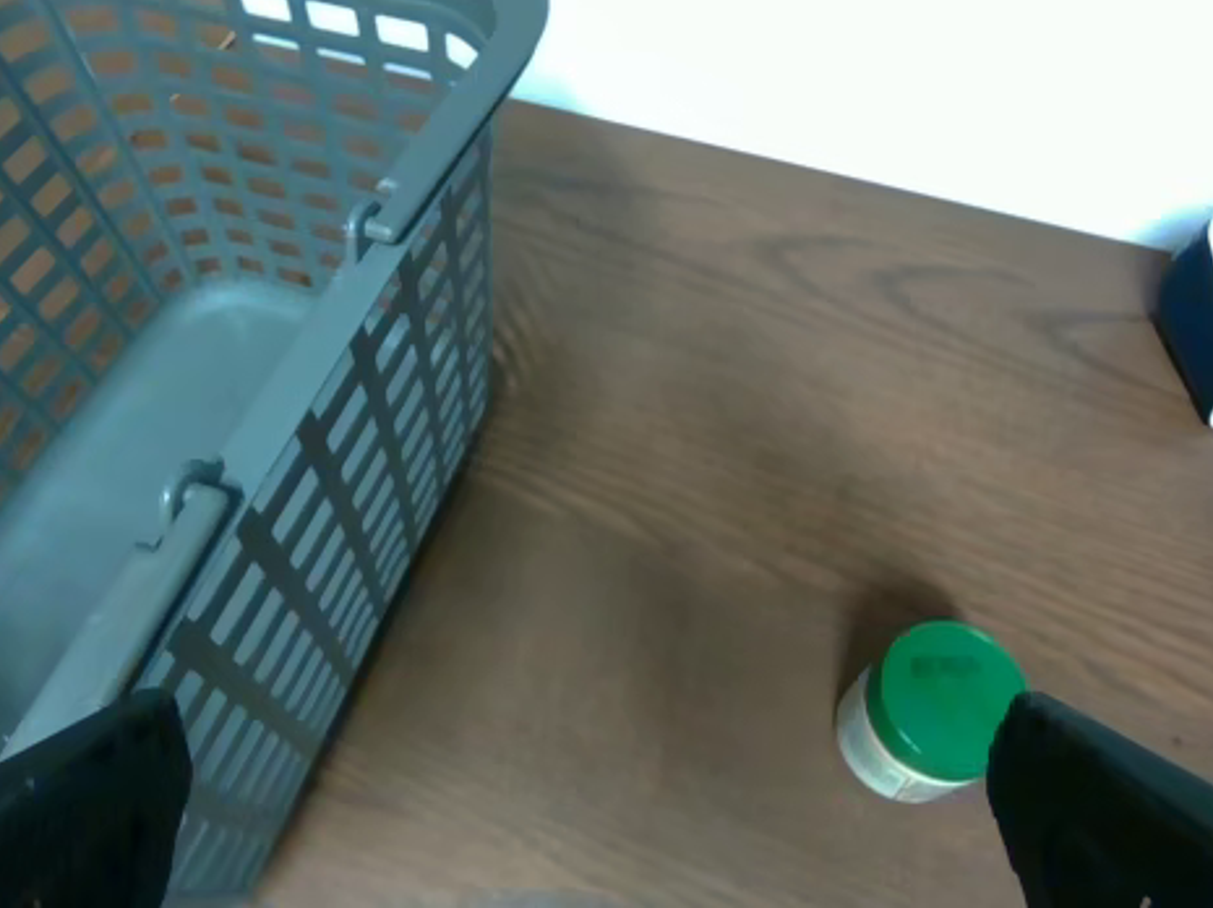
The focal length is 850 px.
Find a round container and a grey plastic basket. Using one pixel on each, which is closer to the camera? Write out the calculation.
Round container: pixel (927, 700), depth: about 37.0 cm
Grey plastic basket: pixel (116, 178), depth: about 47.1 cm
Compare the depths: 37.0 < 47.1
Closer: round container
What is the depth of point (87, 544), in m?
0.475
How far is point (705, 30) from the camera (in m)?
0.610
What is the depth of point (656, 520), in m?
0.508
